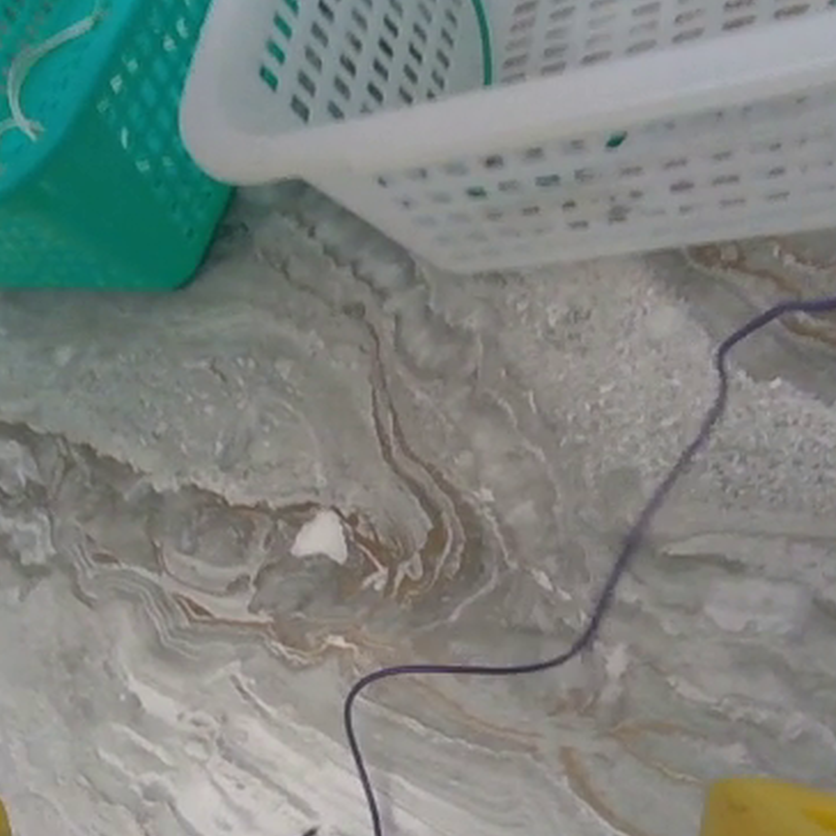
three-part gripper move to the white basket near 701,104: Right: 2.7 inches; up: 2.6 inches; forward: 4.7 inches.
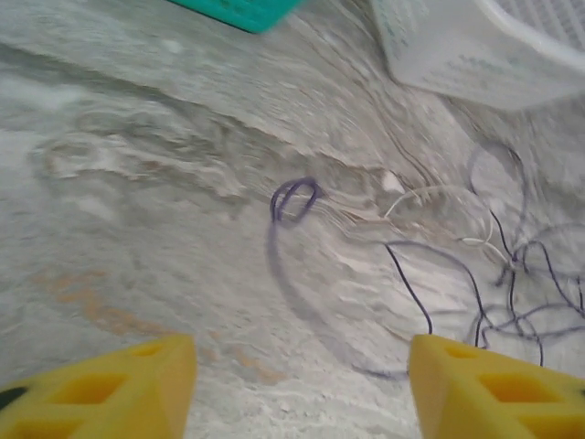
three-part gripper move to the white basket near 500,54: Right: 5.8 inches; up: 2.7 inches; forward: 8.8 inches.
